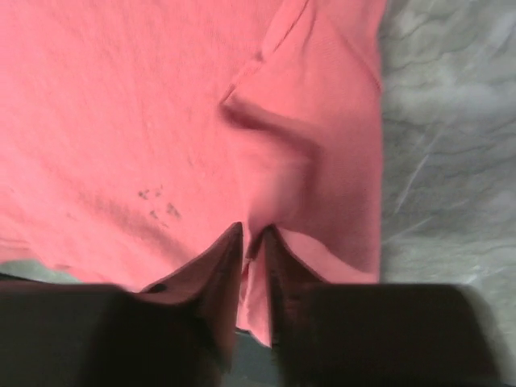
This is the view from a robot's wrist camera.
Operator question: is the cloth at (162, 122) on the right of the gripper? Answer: No.
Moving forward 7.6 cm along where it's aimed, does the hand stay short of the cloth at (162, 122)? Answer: No.
